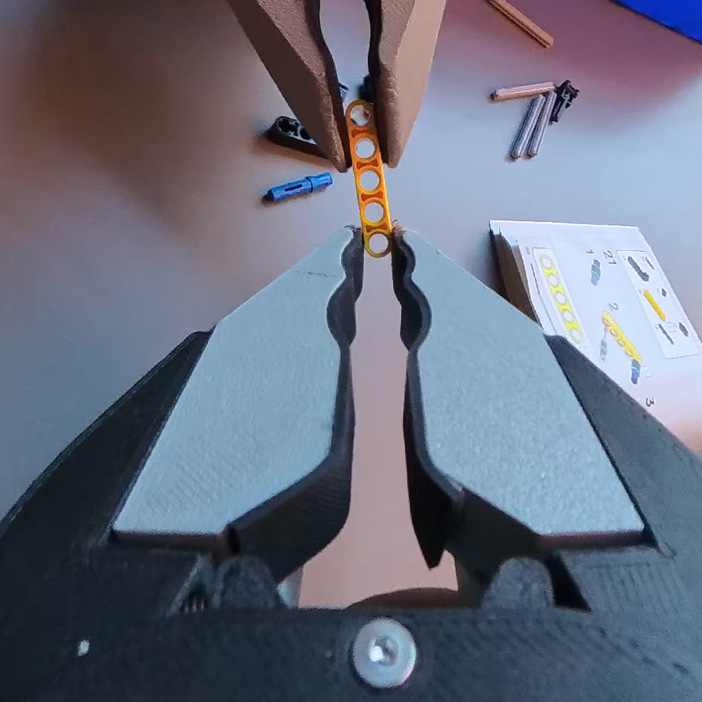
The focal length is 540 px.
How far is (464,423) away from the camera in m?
0.079

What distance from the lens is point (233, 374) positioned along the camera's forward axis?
3.51 inches

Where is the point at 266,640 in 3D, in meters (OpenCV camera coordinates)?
(-0.008, 0.026, 0.055)

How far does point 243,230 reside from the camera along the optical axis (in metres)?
0.178

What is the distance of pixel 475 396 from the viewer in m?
0.084

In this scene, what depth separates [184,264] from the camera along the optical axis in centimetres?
17.0

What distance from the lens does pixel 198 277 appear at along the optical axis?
17.1 cm

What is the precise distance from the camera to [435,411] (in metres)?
0.082

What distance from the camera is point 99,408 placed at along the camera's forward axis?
0.158 m

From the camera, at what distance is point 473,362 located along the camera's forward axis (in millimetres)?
90
